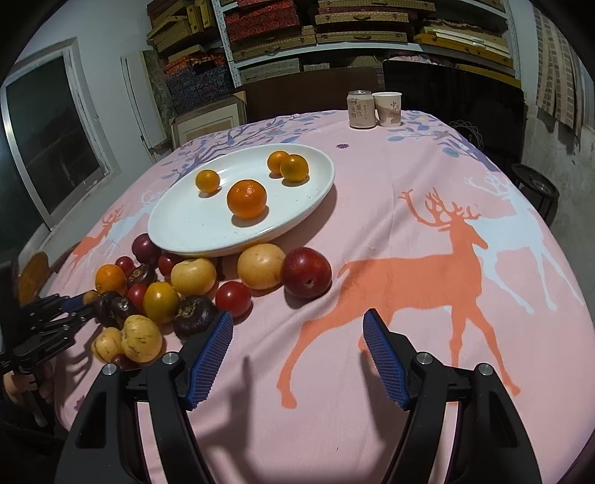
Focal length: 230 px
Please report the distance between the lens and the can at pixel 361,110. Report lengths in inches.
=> 16.9 inches
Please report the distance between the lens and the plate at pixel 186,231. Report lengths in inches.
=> 10.5 inches
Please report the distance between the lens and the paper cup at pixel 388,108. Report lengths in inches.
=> 16.5 inches
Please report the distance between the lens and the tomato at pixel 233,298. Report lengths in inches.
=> 6.5 inches
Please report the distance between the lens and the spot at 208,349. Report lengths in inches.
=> 3.3 inches
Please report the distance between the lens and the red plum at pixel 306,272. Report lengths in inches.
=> 6.4 inches
